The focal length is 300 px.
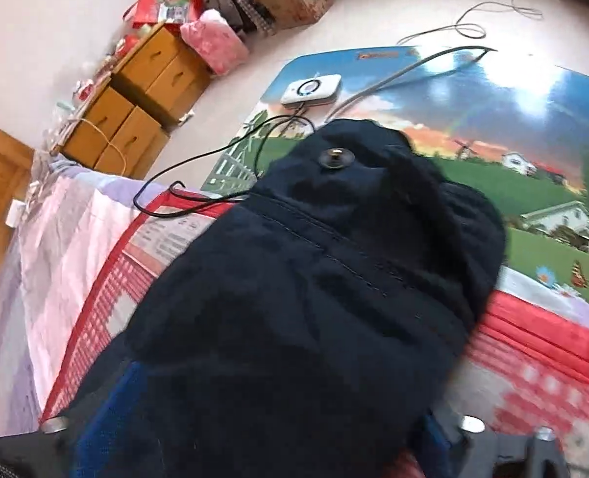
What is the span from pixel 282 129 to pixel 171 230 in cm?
27.1

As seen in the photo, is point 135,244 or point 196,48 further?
point 196,48

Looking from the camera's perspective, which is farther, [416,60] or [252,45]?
[252,45]

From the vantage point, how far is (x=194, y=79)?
1.602m

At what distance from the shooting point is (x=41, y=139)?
3.849ft

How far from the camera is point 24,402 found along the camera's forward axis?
14.09 inches

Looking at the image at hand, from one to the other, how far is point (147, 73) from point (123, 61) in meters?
0.164

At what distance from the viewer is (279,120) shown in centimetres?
50.7

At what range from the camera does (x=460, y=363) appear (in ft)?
0.428

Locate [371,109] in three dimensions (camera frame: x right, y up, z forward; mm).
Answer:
(119, 199, 421)

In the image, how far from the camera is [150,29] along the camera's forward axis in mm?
1292

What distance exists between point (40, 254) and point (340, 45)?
147.3 centimetres

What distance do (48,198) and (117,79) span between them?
816 millimetres

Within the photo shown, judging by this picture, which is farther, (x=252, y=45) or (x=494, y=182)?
(x=252, y=45)

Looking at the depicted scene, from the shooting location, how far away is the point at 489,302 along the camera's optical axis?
0.453ft

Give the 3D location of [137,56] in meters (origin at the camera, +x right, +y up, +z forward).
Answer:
(-0.803, 1.030, 1.252)

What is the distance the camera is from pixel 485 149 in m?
0.303
